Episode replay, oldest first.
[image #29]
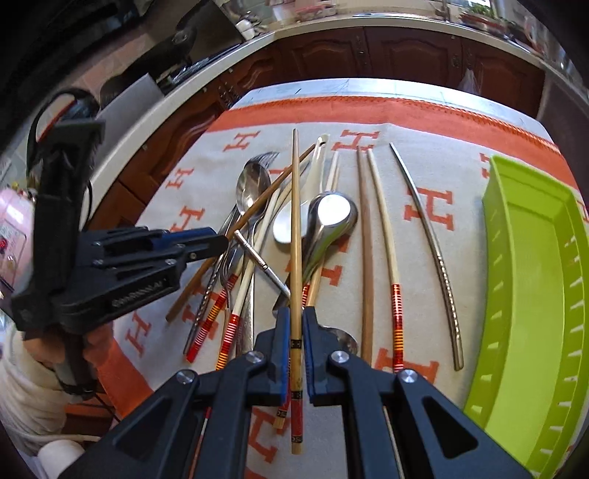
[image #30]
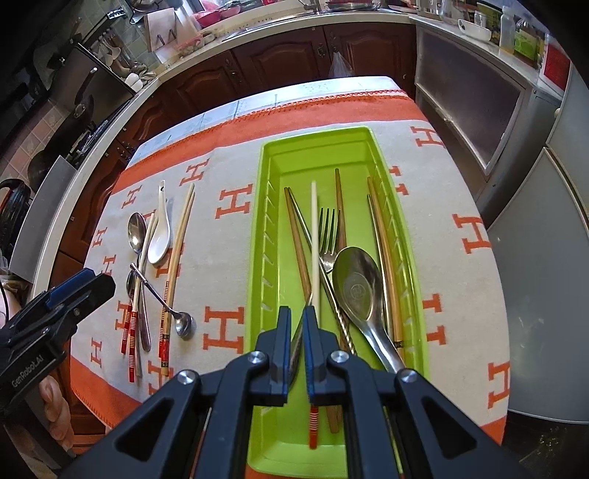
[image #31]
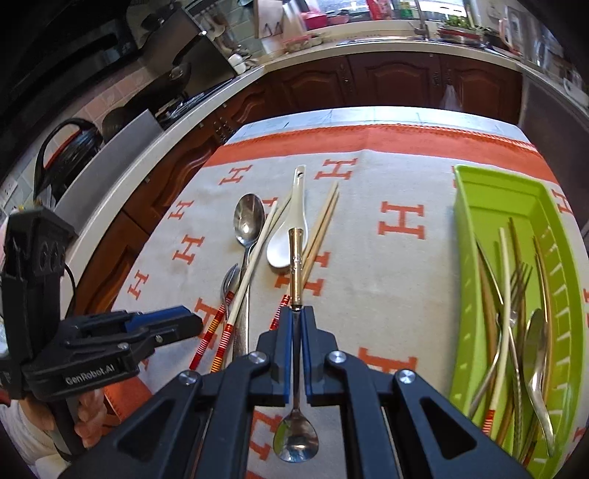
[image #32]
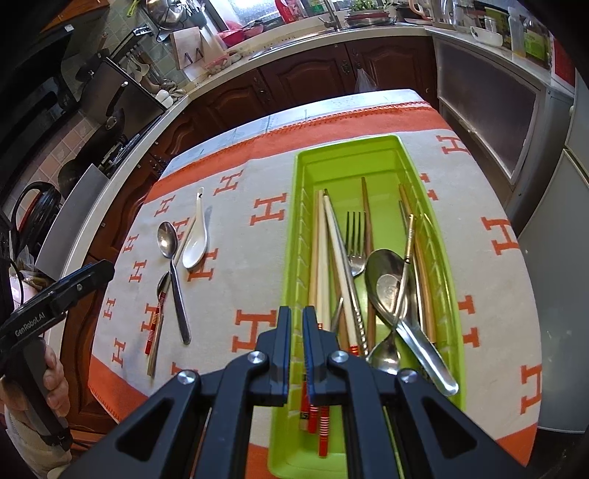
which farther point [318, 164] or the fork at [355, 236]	point [318, 164]
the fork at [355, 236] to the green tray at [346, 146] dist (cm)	10.2
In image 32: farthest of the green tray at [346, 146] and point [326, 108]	point [326, 108]
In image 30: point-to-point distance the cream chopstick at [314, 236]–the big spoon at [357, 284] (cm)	5.8
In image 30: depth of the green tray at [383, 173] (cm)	17.9
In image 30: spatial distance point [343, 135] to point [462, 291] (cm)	19.3
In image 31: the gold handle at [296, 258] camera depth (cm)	12.6
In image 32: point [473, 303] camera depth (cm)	13.9
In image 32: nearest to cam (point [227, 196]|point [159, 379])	point [159, 379]
